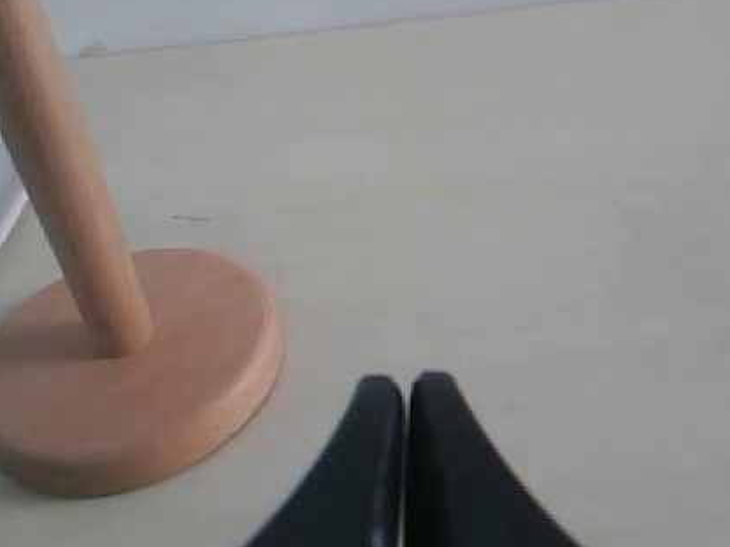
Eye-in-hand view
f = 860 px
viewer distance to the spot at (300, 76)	61 centimeters.
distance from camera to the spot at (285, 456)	34 centimeters.
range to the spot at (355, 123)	54 centimeters.
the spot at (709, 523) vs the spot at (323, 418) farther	The spot at (323, 418).
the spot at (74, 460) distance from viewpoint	33 centimeters.
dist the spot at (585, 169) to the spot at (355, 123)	15 centimeters.
